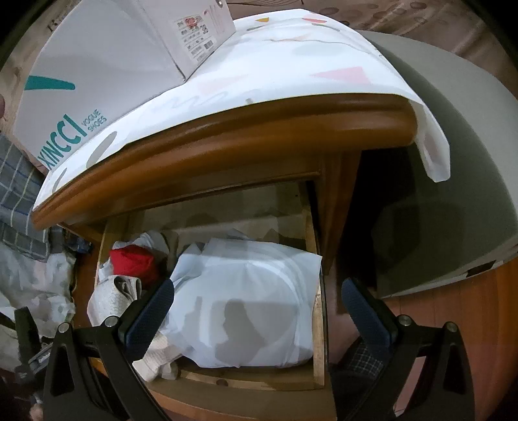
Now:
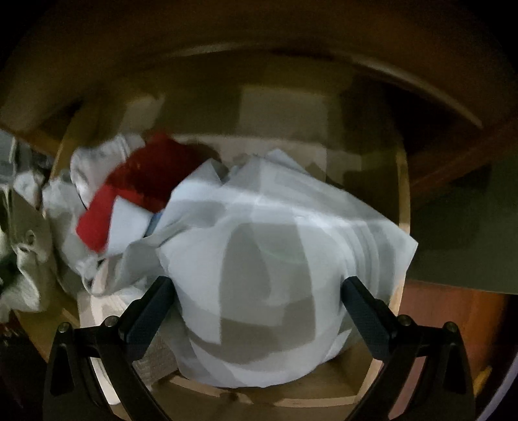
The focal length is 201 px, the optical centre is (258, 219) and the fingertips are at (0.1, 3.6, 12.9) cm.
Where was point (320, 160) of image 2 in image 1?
[274, 226]
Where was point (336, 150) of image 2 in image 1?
[284, 216]
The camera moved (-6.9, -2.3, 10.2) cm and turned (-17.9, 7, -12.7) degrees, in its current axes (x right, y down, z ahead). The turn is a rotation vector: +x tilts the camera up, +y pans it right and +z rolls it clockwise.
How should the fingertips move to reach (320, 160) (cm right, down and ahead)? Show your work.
Match in image 1: (274, 226)
Lens distortion: too large to triangulate
Estimated depth ≈ 18.5 cm
Right of the camera ≈ 6.1 cm
Down from the camera ≈ -5.8 cm
Offset = (right, down, depth) - fingertips = (6.1, -5.8, 18.5) - (0.1, 3.6, 12.9) = (6.0, -9.4, 5.6) cm
Between the fingers? no
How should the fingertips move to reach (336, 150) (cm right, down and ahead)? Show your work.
Match in image 1: (284, 216)
Lens distortion: too large to triangulate
Estimated depth ≈ 18.5 cm
Right of the camera ≈ 7.9 cm
Down from the camera ≈ -7.1 cm
Offset = (right, down, depth) - fingertips = (7.9, -7.1, 18.5) - (0.1, 3.6, 12.9) = (7.8, -10.7, 5.6) cm
Between the fingers? no
